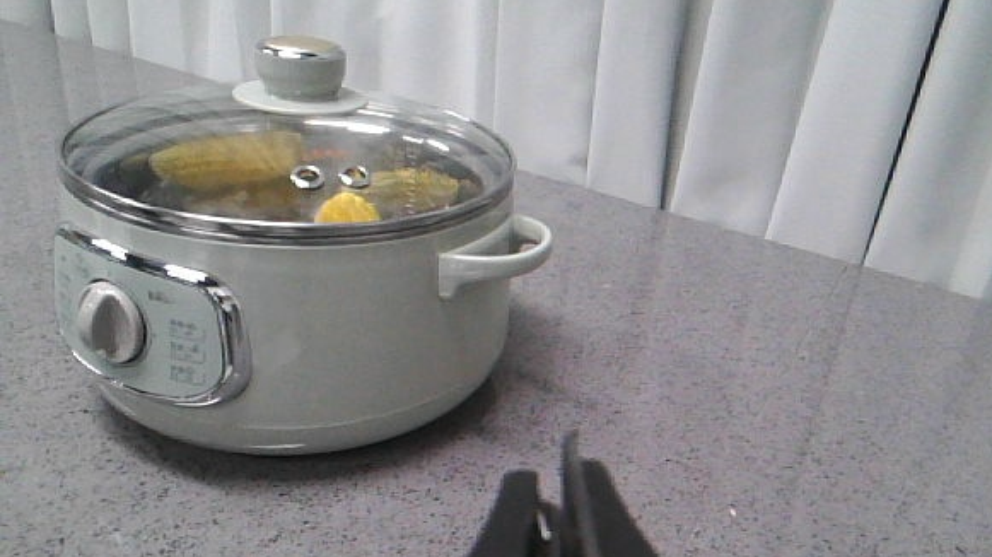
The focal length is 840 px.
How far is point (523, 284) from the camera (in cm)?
66.4
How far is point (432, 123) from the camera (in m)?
0.519
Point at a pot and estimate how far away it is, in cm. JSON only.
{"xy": [291, 248], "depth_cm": 37.2}
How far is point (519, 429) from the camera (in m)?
0.494
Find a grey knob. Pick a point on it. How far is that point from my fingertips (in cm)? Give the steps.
Where the fingertips would meet: pixel (563, 532), depth ≈ 11.7 cm
Grey knob: pixel (301, 69), depth ≈ 44.3 cm
Forward = object depth - fingertip depth = 44.3 - 11.7 = 32.6 cm
Right of the fingertips ≈ -12.9 cm
Down from the fingertips ≈ -15.4 cm
Straight-line distance = √(forward² + right² + down²) = √(32.6² + (-12.9)² + (-15.4)²) = 38.3 cm
